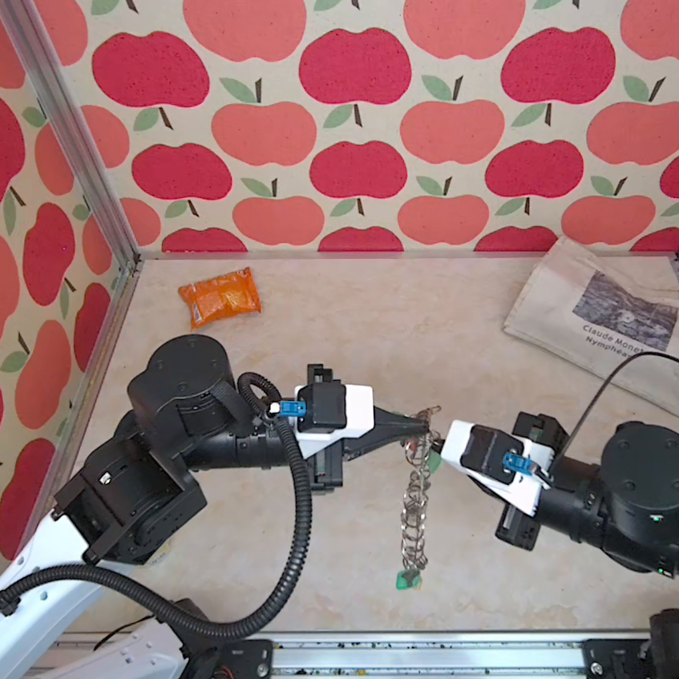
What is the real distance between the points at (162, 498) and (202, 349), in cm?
11.2
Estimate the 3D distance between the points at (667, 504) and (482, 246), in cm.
96.6
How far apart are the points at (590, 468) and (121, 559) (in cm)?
35.4
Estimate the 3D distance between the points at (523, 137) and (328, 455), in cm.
81.8
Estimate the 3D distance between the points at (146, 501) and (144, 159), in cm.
85.4
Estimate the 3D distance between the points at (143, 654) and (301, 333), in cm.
60.7
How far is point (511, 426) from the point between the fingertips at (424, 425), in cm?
7.6
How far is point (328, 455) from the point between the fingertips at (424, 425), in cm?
9.2
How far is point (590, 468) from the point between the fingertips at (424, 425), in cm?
13.6
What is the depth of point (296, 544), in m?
0.335
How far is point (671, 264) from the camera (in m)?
1.229
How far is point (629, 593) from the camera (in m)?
0.814
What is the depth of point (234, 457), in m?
0.469
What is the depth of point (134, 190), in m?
1.163
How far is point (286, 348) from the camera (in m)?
1.098
